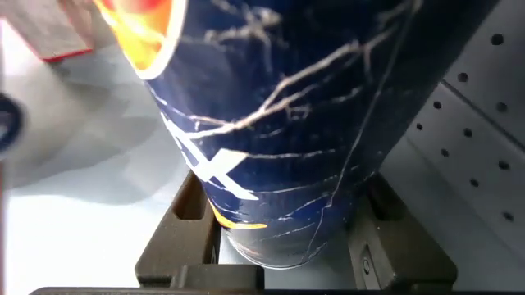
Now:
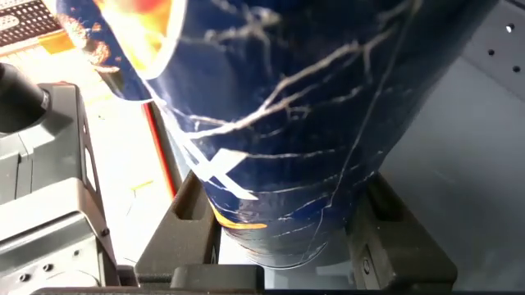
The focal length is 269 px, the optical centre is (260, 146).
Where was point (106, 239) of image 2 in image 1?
out of view
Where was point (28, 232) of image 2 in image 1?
out of view
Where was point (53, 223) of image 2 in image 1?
out of view
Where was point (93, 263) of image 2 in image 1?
out of view
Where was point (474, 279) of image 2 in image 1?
out of view
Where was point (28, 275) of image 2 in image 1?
out of view
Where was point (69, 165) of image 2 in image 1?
out of view
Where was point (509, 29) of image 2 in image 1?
hidden
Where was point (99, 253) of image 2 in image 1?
out of view
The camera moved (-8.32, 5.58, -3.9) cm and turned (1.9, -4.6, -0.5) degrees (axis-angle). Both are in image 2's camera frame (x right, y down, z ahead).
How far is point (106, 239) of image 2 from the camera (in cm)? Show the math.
Same point in image 1: out of view, so can't triangulate
Depth ≈ 35.6 cm
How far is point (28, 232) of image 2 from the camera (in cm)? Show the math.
Same point in image 1: out of view, so can't triangulate
Depth ≈ 32.5 cm
